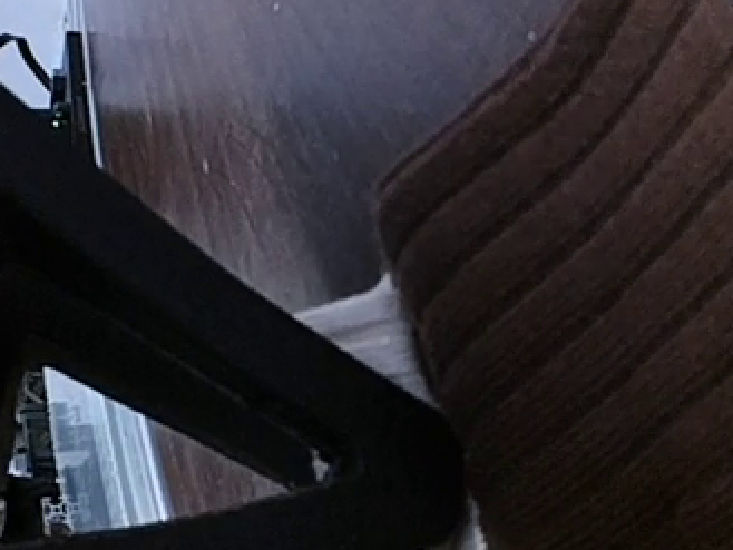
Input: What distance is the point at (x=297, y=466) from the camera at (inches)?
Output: 4.3 in.
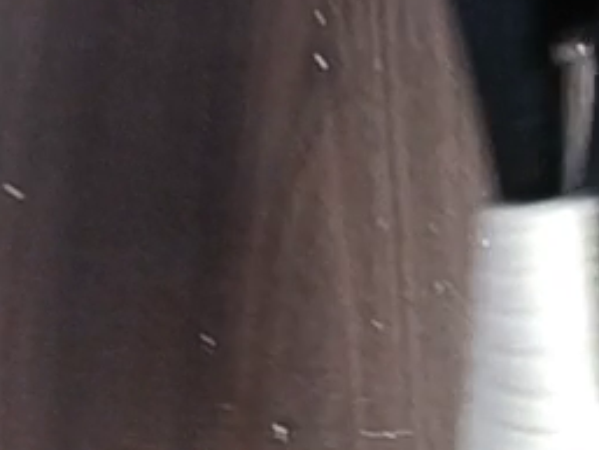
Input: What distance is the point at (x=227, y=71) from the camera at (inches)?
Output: 13.7 in.
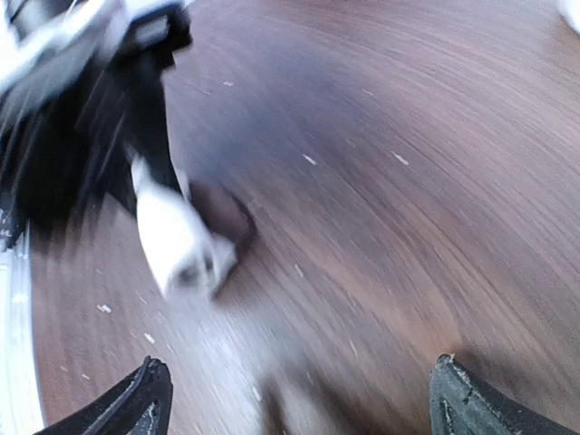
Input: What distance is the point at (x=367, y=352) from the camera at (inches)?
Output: 4.2 in.
